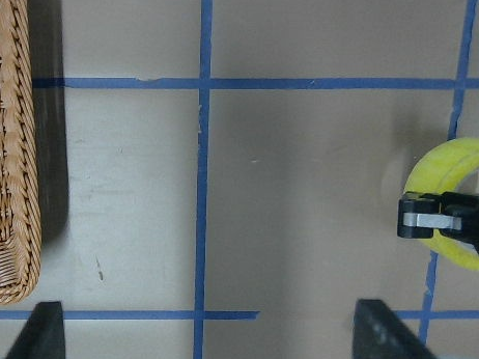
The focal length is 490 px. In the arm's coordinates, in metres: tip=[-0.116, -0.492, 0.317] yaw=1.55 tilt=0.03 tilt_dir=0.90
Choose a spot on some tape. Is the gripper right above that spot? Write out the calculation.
Tape: at (440, 172)
Where the gripper would land: (185, 162)
Offset right in the image: about 0.215 m
Offset up in the image: about -0.005 m
Image right, in the arm's axes = (cos(yaw), sin(yaw)) = (cos(1.55), sin(1.55)) = (0.021, 1.000)
Image up, in the arm's axes = (-sin(yaw), cos(yaw)) = (-1.000, 0.021)
Move = offset right * image right + offset up * image up = 0.215 * (0.021, 1.000) + (-0.005) * (-1.000, 0.021) = (0.010, 0.215) m
New position = tip + move = (-0.116, -0.492) + (0.010, 0.215) = (-0.106, -0.277) m
Length of the move = sqrt(0.010^2 + 0.215^2) = 0.215 m
Lined up (within 0.02 m)? 0.215 >= 0.02, so no
